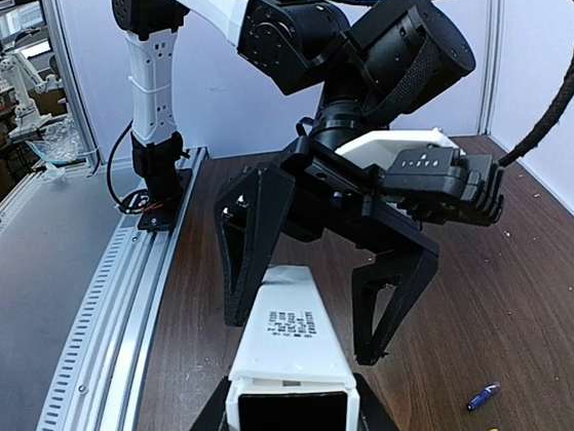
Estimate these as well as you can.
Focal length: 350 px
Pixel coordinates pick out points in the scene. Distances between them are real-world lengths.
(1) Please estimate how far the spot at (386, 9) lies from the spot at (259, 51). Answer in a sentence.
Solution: The actual distance between the spot at (386, 9) and the spot at (259, 51) is close to 4.1 inches.
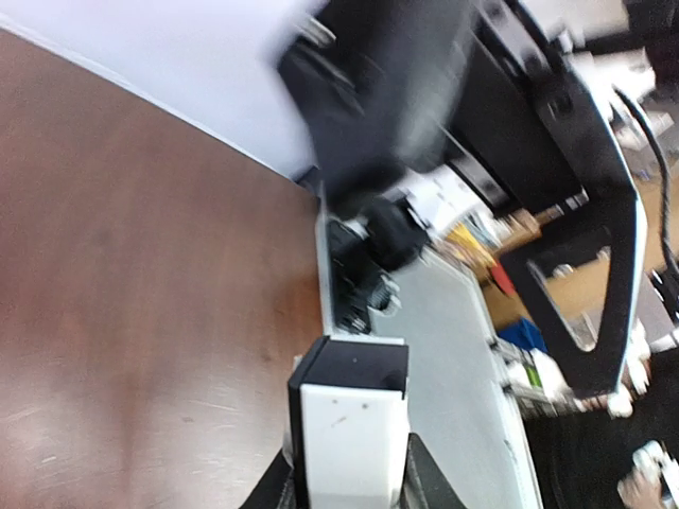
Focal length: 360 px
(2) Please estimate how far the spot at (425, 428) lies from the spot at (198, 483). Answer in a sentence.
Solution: The actual distance between the spot at (425, 428) and the spot at (198, 483) is close to 13.2 inches.
